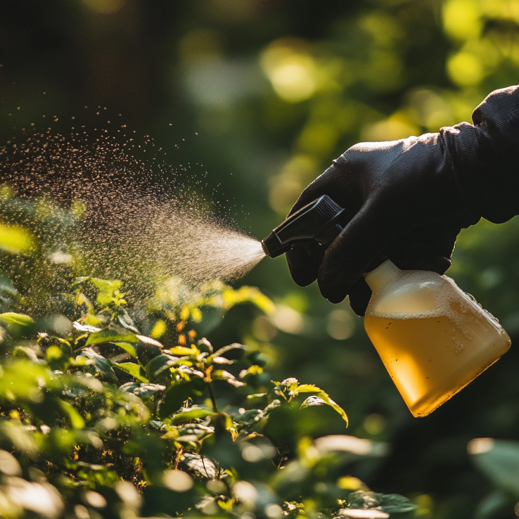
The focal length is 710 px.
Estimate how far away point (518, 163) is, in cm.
59.6
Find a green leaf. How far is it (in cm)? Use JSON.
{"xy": [380, 502], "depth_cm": 45.0}
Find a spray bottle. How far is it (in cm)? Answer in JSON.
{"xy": [408, 316], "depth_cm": 57.9}
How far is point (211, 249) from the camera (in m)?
0.726
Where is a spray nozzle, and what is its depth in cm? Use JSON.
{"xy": [306, 227], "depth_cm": 61.4}
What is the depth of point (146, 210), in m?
0.691
